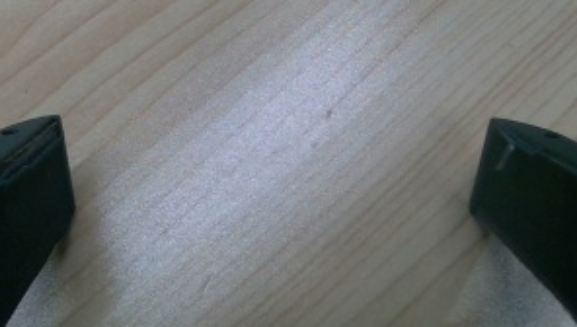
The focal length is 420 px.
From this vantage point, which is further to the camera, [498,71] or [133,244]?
[498,71]

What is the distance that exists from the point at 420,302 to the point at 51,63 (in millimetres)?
107

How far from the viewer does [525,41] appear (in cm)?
12.3

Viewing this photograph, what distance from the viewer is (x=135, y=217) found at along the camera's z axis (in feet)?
0.31

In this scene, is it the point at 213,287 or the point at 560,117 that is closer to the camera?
the point at 213,287

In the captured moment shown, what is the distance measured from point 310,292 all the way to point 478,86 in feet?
0.23

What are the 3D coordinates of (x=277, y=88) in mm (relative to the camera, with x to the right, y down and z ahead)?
(-3, -20, 109)

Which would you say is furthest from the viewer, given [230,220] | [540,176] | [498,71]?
[498,71]

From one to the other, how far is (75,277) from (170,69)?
0.06 m

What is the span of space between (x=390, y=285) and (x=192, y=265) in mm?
44

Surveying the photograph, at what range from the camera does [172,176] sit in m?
0.10

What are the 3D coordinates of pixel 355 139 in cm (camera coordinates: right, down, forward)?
(1.6, -0.6, 10.7)

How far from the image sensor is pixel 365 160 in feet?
0.35

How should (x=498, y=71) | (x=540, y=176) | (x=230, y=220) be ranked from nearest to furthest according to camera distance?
(x=540, y=176) → (x=230, y=220) → (x=498, y=71)

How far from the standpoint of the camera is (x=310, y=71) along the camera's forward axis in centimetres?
11.2

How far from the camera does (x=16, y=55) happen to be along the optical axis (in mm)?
104

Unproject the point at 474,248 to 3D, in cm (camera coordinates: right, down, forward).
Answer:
(4.2, 1.9, 10.1)

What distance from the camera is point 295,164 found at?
10.3 cm

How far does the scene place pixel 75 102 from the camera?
10.2 centimetres

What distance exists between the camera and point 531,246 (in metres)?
0.08

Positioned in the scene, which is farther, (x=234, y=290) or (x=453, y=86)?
(x=453, y=86)

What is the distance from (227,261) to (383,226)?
0.04 meters

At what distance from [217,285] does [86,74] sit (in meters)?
0.06
